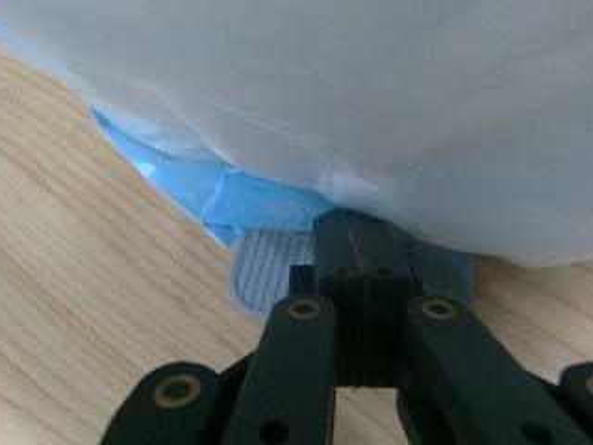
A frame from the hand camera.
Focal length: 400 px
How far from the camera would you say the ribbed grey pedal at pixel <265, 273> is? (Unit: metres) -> around 0.124 m
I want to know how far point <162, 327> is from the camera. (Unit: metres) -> around 0.126 m
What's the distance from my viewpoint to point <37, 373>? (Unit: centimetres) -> around 12.4 cm
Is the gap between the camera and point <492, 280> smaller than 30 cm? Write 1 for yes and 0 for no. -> 1
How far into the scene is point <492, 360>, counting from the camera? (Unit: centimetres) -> around 5.6 cm
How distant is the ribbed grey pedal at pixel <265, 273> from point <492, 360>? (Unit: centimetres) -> around 7.7 cm
